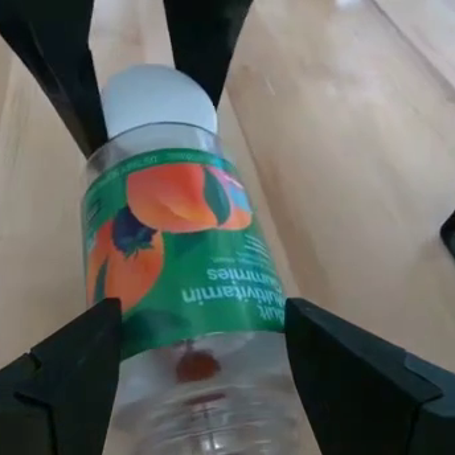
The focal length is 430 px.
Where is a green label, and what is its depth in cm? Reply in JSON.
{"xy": [177, 255], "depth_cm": 11.0}
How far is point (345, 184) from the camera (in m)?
0.216
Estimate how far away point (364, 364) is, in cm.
7.0
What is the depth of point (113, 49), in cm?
29.8
